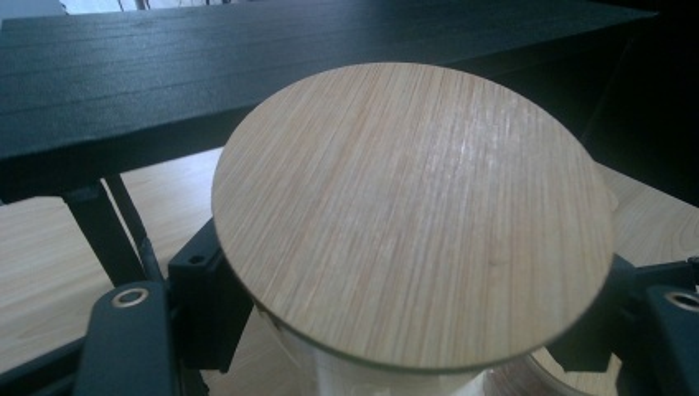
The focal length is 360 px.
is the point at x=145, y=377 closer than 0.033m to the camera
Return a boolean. false
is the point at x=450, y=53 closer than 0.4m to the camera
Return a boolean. true
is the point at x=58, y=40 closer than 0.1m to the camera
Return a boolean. false
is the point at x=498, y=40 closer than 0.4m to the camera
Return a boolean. true
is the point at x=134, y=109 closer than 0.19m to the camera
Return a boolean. true
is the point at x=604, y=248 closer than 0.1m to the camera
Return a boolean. true
